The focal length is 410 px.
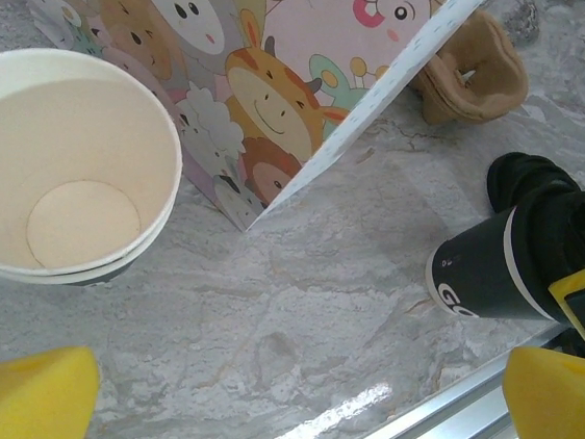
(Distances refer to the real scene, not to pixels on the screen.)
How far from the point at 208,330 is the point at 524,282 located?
0.645 ft

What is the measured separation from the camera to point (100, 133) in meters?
0.20

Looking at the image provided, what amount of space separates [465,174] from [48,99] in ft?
1.13

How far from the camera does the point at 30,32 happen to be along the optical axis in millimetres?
284

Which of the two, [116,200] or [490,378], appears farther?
[490,378]

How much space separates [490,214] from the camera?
15.06 inches

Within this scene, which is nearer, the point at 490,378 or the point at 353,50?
the point at 353,50

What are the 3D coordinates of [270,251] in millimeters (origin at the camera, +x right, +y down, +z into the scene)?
(-16, 23, 298)

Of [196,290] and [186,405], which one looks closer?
[186,405]

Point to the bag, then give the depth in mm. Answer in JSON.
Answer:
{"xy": [300, 60], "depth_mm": 151}

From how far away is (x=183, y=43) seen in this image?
192mm

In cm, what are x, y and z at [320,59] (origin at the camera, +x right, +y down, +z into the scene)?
(1.0, -5.7, 14.4)

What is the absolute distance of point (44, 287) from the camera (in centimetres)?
24.3

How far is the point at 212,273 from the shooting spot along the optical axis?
0.28 meters

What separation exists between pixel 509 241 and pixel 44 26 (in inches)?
13.36

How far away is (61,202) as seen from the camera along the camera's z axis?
238mm

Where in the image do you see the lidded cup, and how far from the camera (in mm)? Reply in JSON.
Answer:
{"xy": [487, 268], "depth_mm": 264}

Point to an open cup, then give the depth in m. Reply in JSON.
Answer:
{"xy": [60, 164], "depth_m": 0.222}

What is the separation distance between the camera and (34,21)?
0.28m

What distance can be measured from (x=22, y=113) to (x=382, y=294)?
0.26 m
